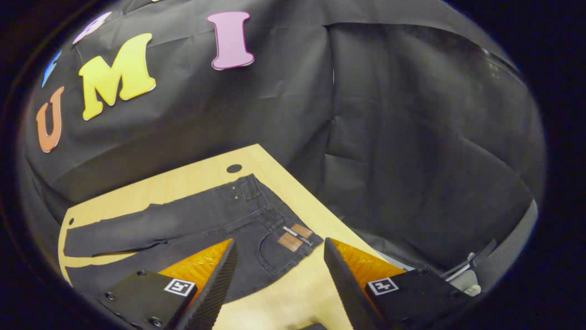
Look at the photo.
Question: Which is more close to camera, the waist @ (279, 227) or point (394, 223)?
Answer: The nearer one is the waist @ (279, 227).

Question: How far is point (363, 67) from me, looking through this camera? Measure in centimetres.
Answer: Close to 61.4 cm.

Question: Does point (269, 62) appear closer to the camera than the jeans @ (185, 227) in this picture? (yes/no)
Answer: no

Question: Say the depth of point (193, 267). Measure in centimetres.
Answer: Estimated at 8.0 cm.

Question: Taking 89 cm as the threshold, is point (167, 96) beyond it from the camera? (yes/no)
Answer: no

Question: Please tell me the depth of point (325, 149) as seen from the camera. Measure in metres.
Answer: It's roughly 0.972 m from the lens.

